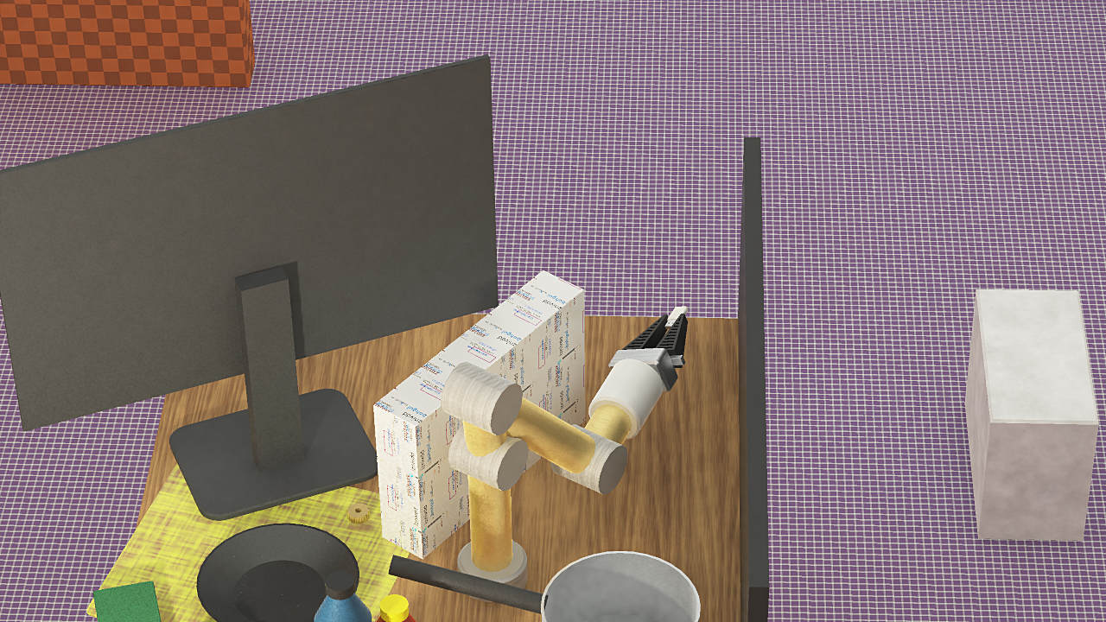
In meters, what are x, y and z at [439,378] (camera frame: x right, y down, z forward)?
(-0.126, 0.075, 3.266)

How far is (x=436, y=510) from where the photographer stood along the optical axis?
10.869 ft

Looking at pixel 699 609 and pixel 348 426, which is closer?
pixel 699 609

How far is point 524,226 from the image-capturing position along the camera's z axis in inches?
204.12

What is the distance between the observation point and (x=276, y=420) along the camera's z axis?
3397 millimetres

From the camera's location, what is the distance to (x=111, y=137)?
5411mm

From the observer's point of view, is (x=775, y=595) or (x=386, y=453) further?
(x=775, y=595)

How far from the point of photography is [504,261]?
5109 millimetres

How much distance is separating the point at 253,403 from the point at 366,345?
290 millimetres

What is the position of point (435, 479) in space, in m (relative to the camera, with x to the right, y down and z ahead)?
(-0.131, 0.187, 3.283)

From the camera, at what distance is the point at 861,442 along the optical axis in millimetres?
4729

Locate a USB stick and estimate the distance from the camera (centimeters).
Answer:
[676, 315], 346.7 centimeters

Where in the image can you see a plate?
(272,574)

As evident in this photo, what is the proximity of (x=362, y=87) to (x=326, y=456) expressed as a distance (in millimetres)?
490

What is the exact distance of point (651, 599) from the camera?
3.23 meters

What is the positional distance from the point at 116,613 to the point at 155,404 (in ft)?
5.29

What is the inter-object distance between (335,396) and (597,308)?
1.51 metres

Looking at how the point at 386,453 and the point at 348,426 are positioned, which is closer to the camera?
the point at 386,453

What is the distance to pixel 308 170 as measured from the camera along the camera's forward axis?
10.615 feet
